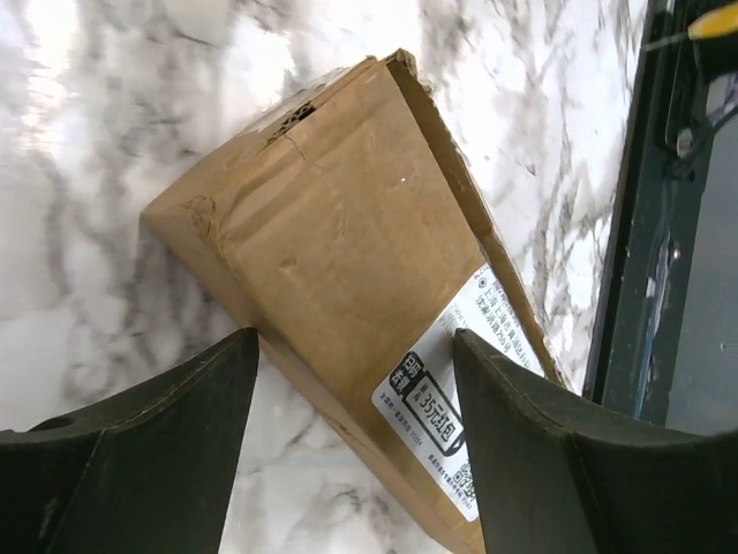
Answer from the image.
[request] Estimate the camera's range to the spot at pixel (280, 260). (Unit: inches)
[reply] 4.5
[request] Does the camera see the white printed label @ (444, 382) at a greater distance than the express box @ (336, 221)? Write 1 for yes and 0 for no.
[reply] 1
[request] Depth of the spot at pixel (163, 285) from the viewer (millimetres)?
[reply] 165
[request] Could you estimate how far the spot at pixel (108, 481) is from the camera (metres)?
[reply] 0.068
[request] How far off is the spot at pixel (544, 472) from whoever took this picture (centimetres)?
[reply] 7.3
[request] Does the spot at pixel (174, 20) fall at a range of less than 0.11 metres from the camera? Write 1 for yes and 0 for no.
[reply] 0
